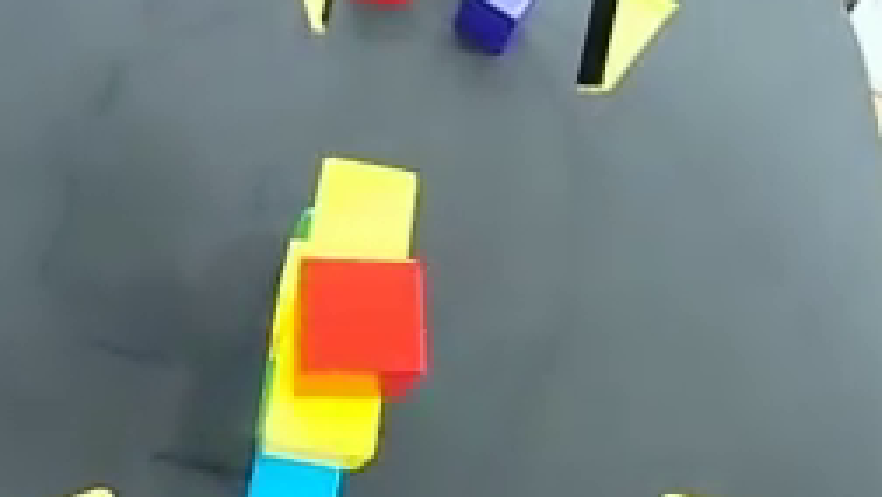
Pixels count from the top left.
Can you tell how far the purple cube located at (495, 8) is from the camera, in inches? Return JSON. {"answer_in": 14.1}
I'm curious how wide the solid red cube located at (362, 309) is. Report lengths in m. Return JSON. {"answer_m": 0.032}
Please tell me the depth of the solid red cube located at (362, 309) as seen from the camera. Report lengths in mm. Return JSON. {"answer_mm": 185}
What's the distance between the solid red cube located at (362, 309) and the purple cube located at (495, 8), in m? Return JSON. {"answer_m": 0.228}
